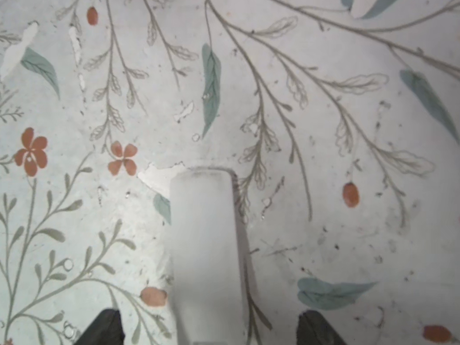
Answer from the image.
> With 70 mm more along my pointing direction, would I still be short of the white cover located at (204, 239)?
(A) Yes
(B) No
B
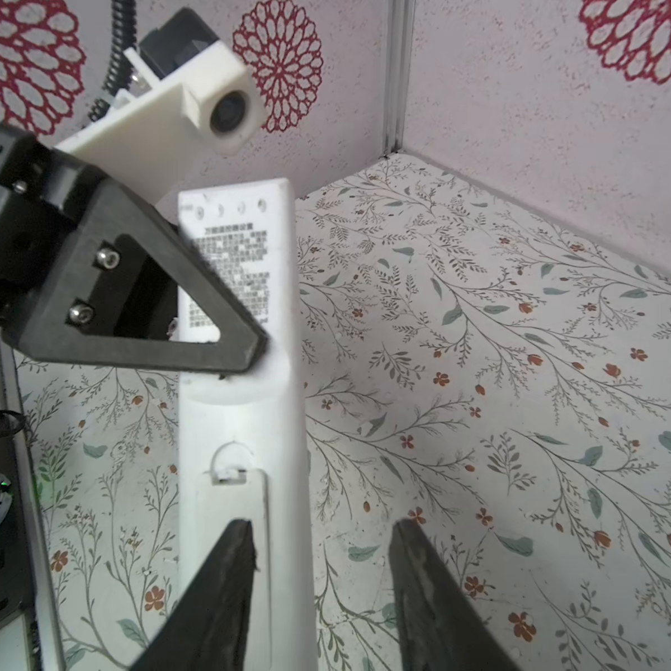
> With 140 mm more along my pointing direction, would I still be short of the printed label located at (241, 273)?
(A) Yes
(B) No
B
